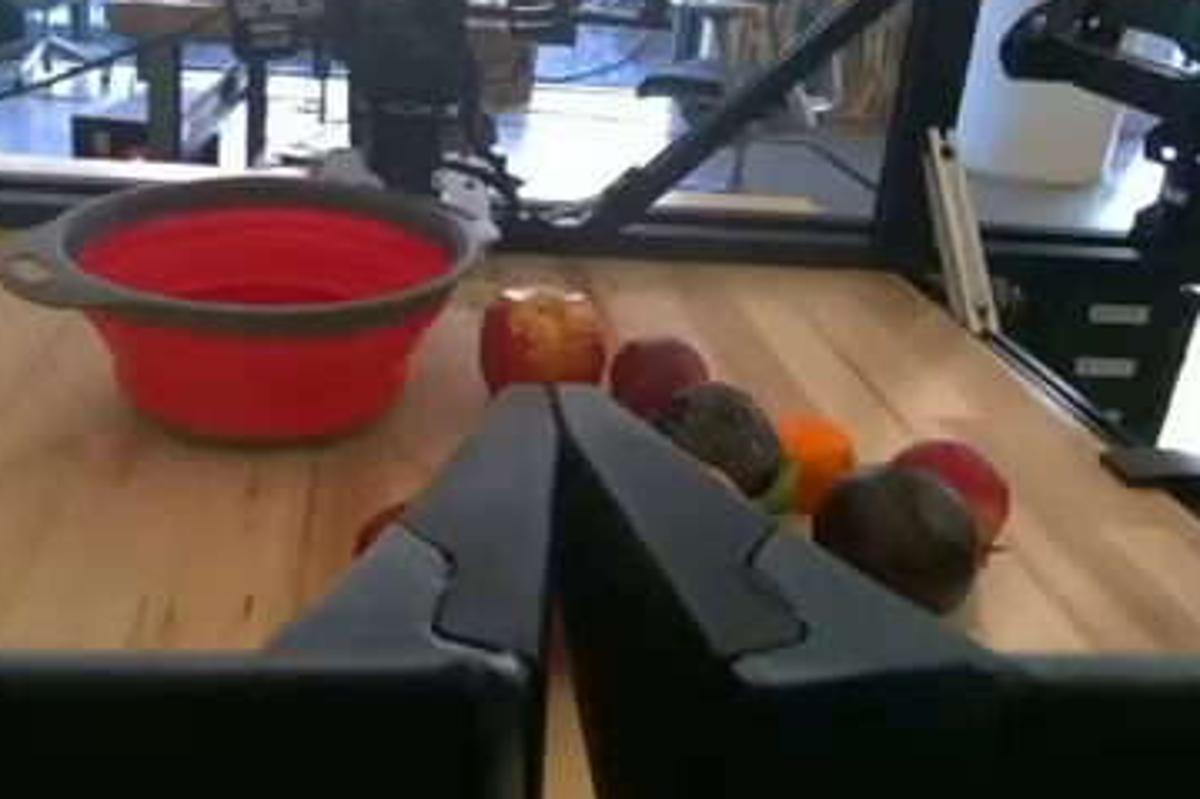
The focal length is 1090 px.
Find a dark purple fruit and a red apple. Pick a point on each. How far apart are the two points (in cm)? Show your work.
Dark purple fruit: pixel (713, 419), depth ≈ 43.5 cm
Red apple: pixel (944, 456), depth ≈ 44.4 cm
Offset in the image plane ≈ 9.9 cm
Depth offset = 44.4 − 43.5 = 0.9 cm
Straight-line distance = √(offset in the image plane² + depth offset²) = √(9.9² + 0.9²) = 9.9 cm
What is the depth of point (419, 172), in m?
0.718
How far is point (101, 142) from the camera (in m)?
2.680
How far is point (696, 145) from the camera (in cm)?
77.8
